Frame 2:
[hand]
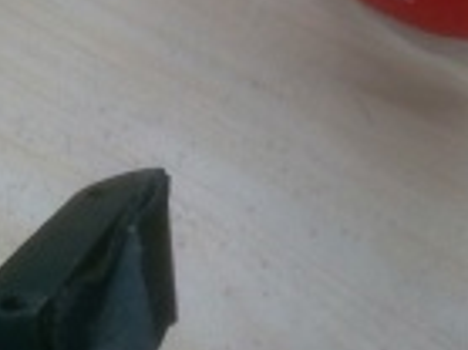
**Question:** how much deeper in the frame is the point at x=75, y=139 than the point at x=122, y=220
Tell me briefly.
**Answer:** Around 8.5 cm deeper.

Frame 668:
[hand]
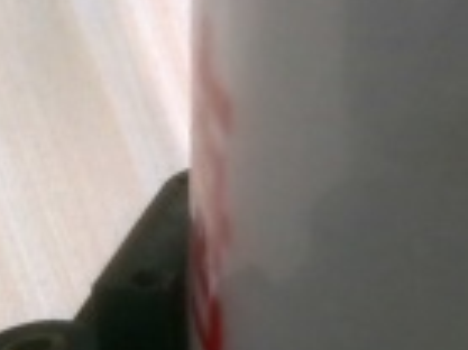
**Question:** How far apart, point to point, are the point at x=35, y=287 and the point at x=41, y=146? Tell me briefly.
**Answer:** Straight line: 4.3 cm.

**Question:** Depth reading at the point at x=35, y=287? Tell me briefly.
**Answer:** Around 20.2 cm.

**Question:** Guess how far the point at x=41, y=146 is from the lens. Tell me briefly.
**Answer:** That's 22.2 cm.

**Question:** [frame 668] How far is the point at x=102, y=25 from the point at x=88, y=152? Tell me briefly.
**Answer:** Close to 5.3 cm.

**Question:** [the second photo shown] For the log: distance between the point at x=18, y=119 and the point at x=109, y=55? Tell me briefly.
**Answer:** I'd say 4.8 cm.

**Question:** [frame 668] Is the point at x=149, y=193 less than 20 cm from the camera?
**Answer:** No.

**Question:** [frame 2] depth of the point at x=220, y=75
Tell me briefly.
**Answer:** The camera is 17.5 cm from the point at x=220, y=75.

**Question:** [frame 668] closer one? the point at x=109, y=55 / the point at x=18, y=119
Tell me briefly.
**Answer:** The nearer one is the point at x=18, y=119.

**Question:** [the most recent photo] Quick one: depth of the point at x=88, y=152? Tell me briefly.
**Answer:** About 23.4 cm.

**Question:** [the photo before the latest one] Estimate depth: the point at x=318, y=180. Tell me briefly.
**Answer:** Around 15.6 cm.

